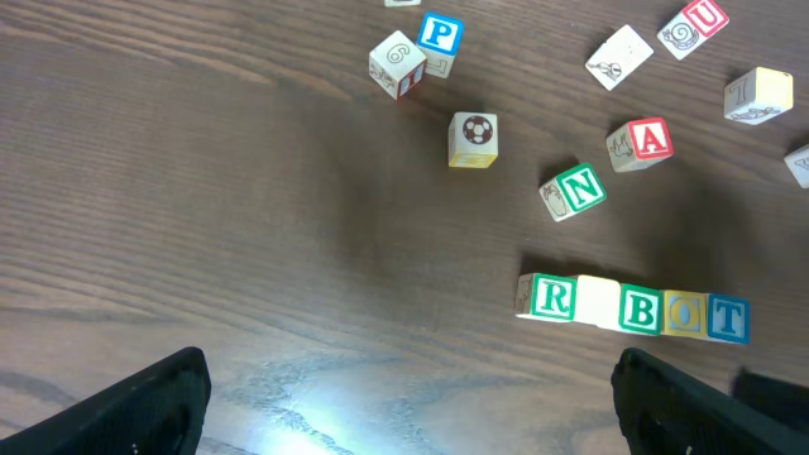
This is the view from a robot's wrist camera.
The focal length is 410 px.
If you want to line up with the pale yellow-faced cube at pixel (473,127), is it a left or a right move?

right

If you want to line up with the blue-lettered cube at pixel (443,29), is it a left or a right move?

right

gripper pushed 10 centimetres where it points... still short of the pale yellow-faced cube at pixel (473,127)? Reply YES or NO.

YES

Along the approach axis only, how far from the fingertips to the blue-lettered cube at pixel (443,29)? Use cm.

25.8

